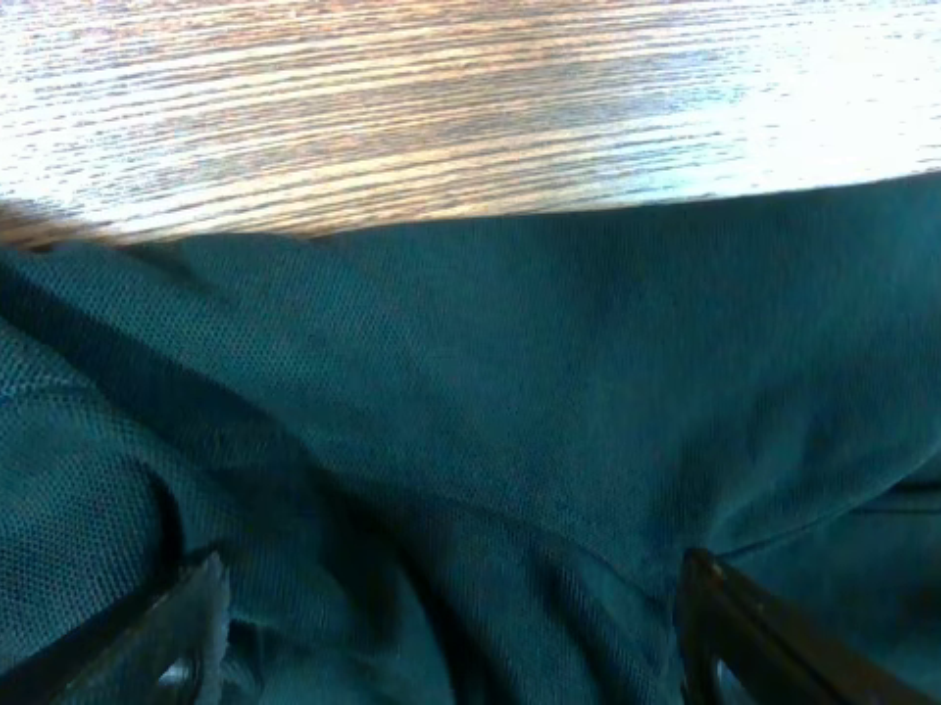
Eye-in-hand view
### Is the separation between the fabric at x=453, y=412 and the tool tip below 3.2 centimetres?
no

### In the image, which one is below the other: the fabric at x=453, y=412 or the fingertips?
the fingertips

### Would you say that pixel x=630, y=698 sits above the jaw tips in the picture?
no

